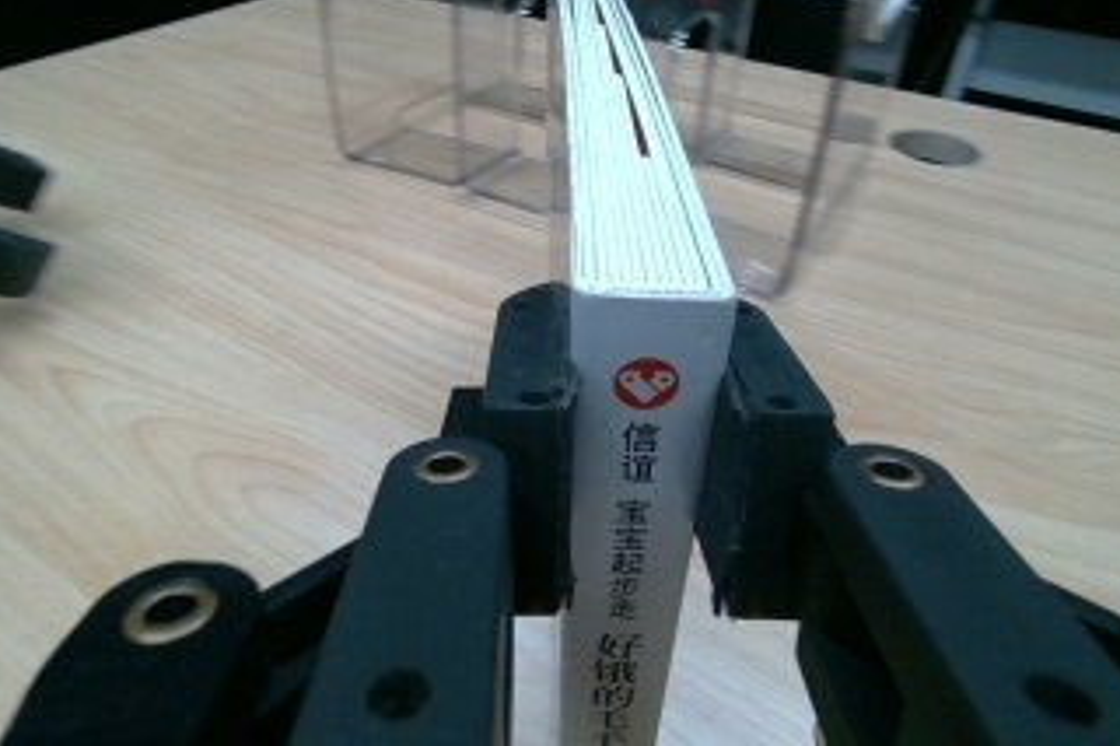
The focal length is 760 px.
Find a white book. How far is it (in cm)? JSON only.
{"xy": [649, 267], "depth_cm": 8.1}
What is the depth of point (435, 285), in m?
0.31
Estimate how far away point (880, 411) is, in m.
0.25
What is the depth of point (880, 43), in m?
0.29
